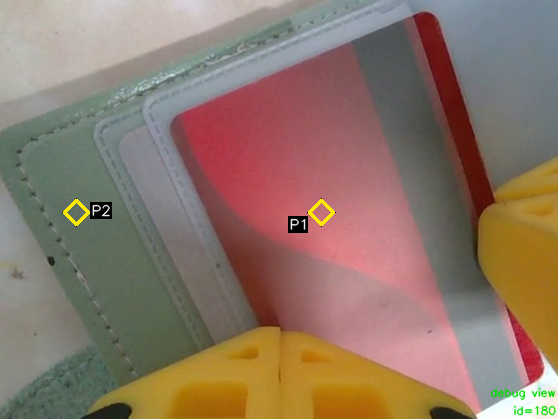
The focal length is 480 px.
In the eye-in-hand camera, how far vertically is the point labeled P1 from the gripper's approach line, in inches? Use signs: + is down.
-1.0

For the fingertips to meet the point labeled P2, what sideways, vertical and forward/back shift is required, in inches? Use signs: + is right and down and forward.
-1.4, -1.2, +0.1

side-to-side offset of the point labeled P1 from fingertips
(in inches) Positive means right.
+0.3

